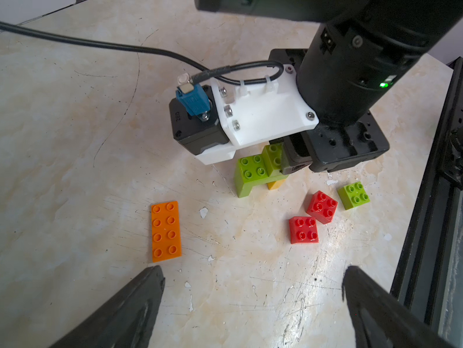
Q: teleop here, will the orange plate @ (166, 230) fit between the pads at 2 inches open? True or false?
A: true
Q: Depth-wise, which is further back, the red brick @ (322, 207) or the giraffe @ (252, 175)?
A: My answer is the red brick.
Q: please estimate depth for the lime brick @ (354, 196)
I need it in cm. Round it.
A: Depth: 29 centimeters.
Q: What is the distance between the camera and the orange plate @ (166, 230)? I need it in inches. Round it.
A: Approximately 9 inches.
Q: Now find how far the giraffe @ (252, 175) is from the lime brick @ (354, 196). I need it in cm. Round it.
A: About 17 centimeters apart.
